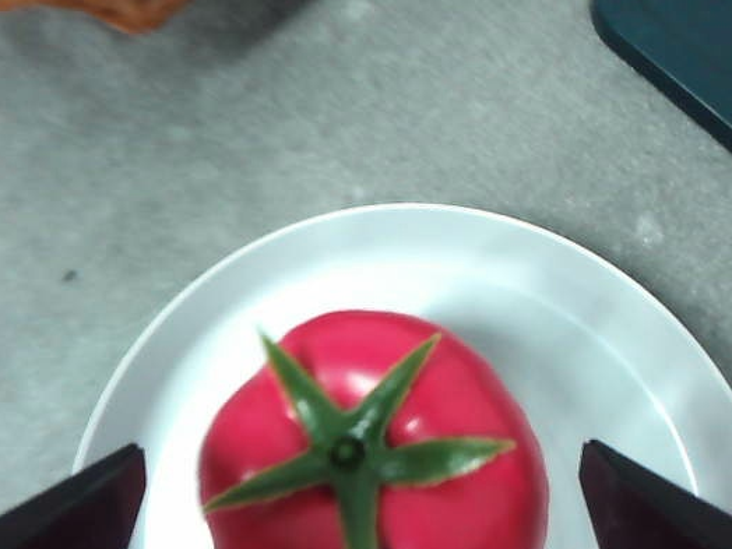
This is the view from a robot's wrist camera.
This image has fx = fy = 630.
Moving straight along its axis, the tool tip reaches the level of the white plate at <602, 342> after 5.6 cm.
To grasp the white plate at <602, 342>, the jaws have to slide right.
